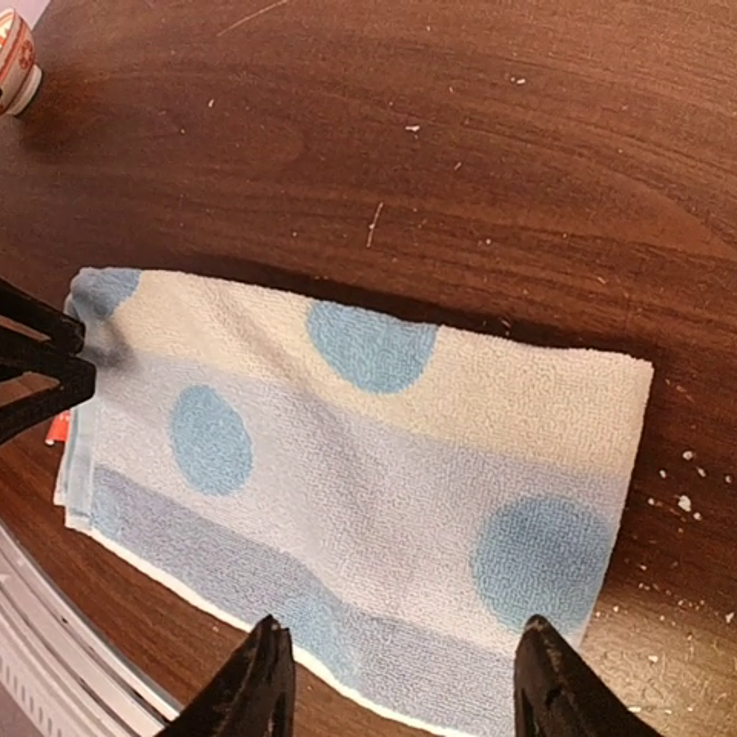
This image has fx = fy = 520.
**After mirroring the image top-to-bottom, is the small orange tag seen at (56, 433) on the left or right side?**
Left

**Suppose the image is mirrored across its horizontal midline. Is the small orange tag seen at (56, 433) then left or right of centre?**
Left

